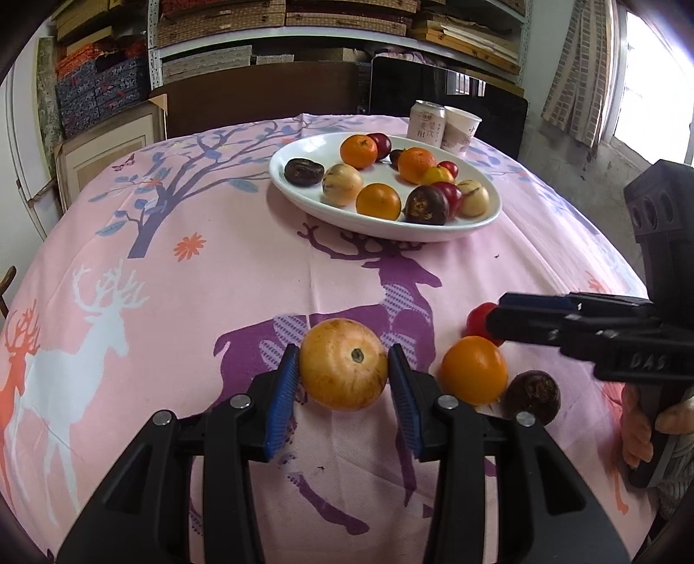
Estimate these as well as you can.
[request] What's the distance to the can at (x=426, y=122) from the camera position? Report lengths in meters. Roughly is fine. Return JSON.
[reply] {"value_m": 0.37}
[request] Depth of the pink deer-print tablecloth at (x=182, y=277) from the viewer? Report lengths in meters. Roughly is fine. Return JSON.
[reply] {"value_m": 0.18}
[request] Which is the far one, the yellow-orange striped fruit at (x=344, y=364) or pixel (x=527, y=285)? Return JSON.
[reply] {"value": "pixel (x=527, y=285)"}
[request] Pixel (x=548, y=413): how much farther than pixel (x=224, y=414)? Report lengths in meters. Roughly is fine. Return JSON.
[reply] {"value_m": 0.04}
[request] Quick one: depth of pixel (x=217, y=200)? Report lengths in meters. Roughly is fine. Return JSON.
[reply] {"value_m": 0.25}
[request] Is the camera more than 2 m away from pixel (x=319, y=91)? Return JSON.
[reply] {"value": false}
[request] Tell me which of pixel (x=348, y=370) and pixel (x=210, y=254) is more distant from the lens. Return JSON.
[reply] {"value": "pixel (x=210, y=254)"}
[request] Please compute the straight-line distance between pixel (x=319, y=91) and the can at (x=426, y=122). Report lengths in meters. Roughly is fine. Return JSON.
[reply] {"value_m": 0.79}
